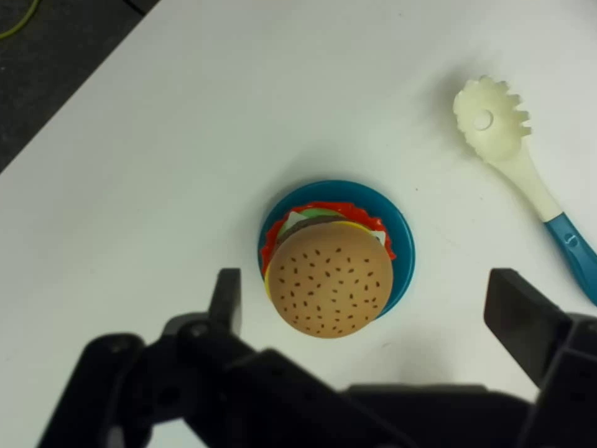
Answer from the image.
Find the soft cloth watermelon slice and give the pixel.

I can't see the soft cloth watermelon slice here.

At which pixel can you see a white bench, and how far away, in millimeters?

column 134, row 186, 306 mm

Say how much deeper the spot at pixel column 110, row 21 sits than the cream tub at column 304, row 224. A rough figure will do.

I can't answer that: there isn't a cream tub in the photo.

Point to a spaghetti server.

column 529, row 185

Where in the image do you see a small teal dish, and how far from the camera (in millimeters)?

column 404, row 252, 287 mm

